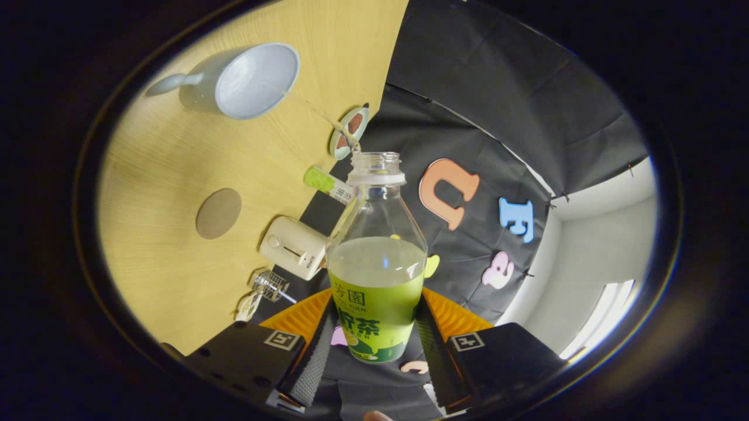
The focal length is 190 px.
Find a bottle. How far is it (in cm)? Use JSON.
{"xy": [375, 247], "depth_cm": 9.6}
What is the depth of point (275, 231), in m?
0.536
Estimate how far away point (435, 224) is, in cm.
79.2
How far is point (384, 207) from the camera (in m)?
0.101
